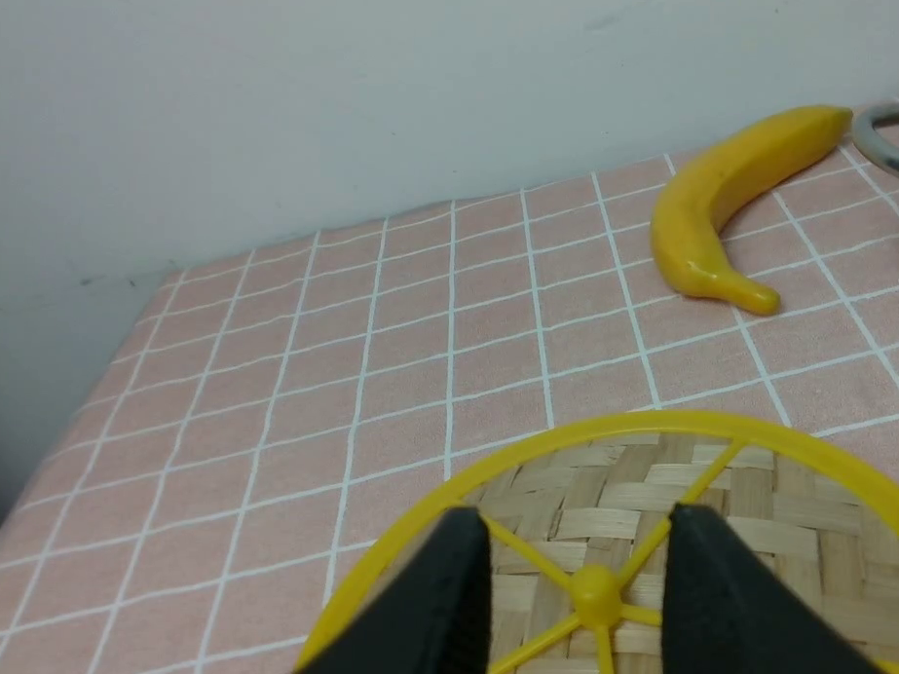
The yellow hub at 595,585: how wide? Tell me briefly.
Something like 1.4 cm.
